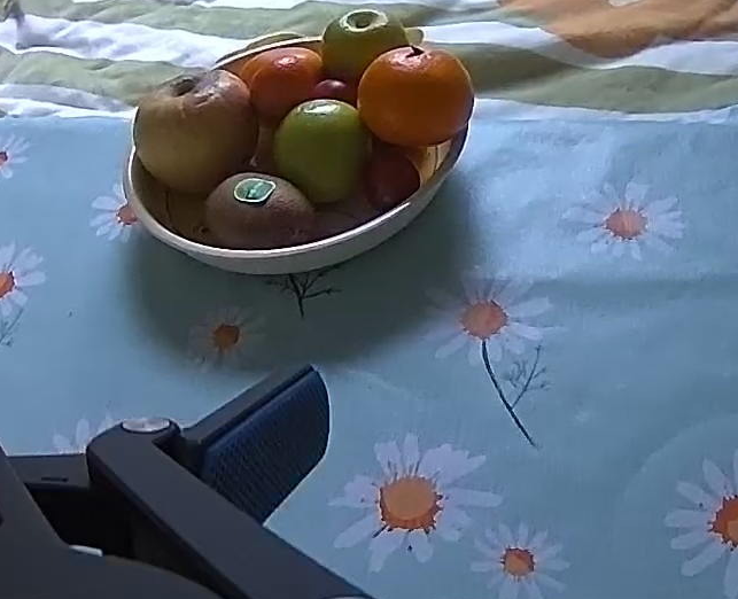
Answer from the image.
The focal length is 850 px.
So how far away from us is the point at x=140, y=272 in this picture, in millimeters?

Looks like 472 mm.

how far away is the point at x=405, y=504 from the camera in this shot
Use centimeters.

Its depth is about 35.3 cm.

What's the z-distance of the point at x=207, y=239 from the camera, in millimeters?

463 mm.

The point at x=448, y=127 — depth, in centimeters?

43.7 cm or so.

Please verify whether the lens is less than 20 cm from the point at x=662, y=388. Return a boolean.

false

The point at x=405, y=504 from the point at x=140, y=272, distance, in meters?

I get 0.210 m.

